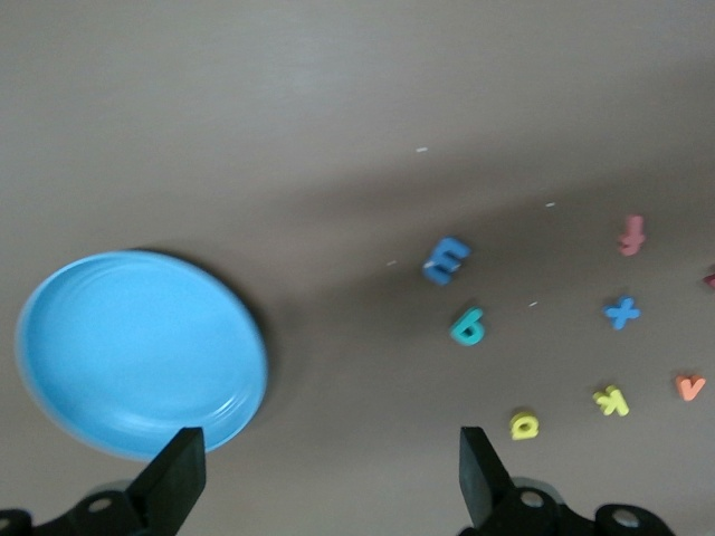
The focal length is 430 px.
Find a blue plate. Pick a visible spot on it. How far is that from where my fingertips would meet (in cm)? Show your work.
Where the fingertips would meet: at (333, 436), depth ≈ 16.4 cm
Blue plate: at (137, 346), depth ≈ 37.2 cm
Forward = object depth - fingertip depth = 37.2 - 16.4 = 20.8 cm
Right of the fingertips ≈ -18.3 cm
Down from the fingertips ≈ 0.2 cm
Straight-line distance = √(forward² + right² + down²) = √(20.8² + (-18.3)² + 0.2²) = 27.7 cm
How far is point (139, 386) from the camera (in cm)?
38.5
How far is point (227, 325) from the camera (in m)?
0.362
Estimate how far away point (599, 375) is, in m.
0.403
